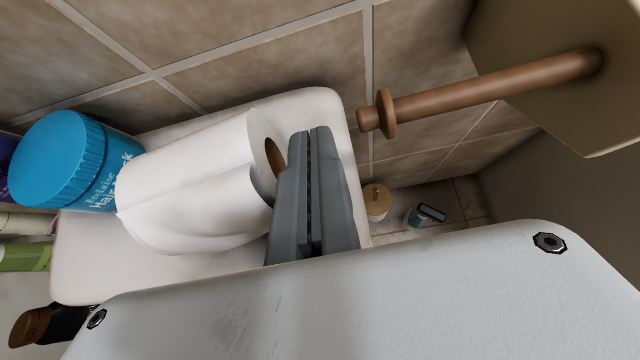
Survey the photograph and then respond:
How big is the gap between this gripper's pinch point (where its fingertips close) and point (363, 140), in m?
0.30

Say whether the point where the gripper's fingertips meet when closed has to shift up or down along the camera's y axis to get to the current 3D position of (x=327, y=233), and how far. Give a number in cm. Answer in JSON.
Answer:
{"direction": "down", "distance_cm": 4.7}

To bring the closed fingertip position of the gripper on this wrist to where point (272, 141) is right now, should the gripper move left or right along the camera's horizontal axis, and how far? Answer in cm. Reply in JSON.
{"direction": "left", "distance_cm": 3.4}

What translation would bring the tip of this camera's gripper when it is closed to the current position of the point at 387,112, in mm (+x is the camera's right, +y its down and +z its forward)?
(40, -4, -21)

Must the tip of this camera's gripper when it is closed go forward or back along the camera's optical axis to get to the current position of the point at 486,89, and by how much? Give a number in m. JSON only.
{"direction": "back", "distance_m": 0.022}

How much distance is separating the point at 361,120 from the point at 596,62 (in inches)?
4.55

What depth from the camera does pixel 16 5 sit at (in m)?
0.15

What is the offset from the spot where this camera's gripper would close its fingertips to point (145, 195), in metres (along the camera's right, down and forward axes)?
(-0.106, 0.041, 0.002)

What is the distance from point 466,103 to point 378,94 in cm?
4.7

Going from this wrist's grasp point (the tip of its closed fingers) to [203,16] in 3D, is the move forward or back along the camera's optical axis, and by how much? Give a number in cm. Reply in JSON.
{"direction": "forward", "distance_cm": 2.8}

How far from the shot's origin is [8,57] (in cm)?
17.7

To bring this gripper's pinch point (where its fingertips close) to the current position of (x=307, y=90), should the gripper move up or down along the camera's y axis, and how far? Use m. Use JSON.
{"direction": "up", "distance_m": 0.062}

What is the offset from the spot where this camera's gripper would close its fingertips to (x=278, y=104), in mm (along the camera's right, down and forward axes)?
(-40, -48, 98)

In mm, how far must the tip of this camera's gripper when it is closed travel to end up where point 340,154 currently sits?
75

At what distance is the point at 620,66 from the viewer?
4.17 inches

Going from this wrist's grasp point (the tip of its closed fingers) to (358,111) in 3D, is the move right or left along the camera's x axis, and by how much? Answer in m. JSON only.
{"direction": "right", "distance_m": 0.026}

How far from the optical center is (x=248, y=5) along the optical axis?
169 millimetres

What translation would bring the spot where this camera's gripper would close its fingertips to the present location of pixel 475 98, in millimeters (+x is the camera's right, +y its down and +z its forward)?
(87, -12, -20)

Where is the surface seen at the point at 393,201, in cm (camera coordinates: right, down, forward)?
(28.8, 8.4, 90.0)
